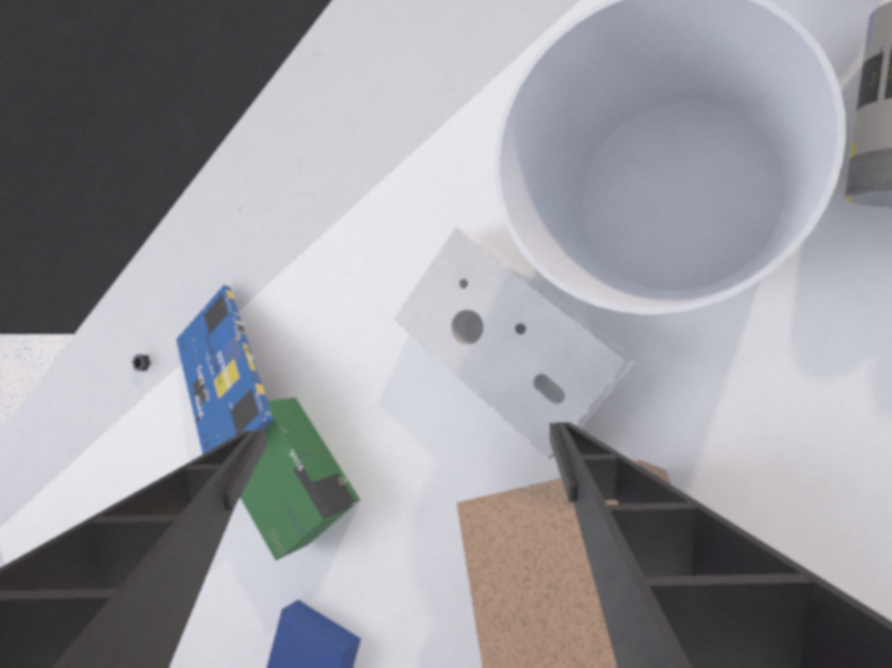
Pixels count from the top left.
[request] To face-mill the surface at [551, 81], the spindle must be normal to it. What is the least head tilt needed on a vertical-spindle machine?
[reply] 85°
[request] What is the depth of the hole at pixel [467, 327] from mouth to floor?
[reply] 0.6 inches
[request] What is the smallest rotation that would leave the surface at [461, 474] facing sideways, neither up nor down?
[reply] 90°
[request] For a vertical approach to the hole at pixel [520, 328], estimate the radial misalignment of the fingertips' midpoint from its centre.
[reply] 1.1 inches
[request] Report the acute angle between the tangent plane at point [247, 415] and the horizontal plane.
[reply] 18°
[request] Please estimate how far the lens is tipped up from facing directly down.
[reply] 25°
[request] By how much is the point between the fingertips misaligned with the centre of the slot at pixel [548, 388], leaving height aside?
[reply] 0.2 inches
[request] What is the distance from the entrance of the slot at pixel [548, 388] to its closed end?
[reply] 0.3 inches
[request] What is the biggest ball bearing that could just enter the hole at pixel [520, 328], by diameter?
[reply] 0.2 inches
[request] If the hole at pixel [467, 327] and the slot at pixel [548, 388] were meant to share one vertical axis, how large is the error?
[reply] 1.7 inches
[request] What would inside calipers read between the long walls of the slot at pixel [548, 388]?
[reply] 0.3 inches
